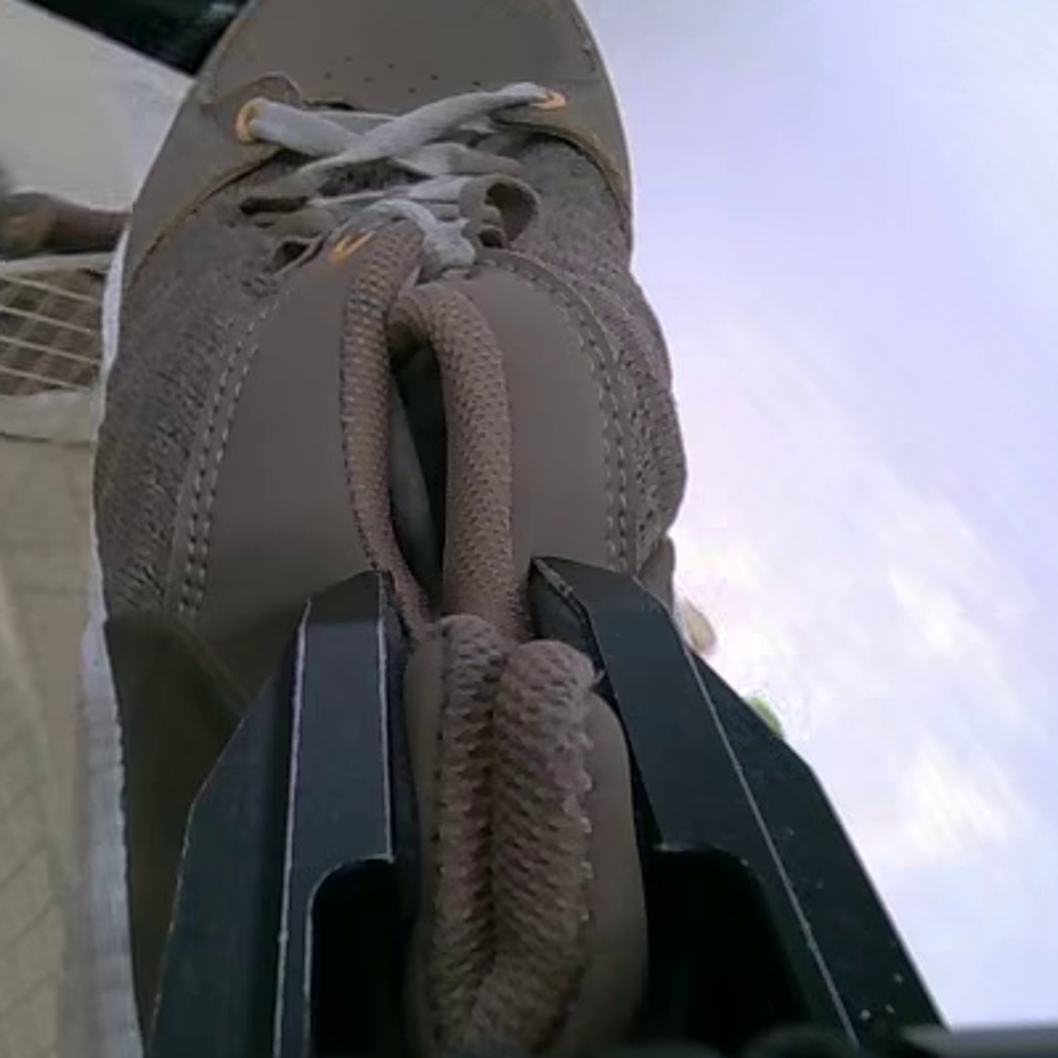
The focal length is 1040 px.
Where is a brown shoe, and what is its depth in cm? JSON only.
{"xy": [396, 364], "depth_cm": 10.3}
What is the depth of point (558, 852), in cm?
6.3
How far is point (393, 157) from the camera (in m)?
0.150
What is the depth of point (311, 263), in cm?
11.7
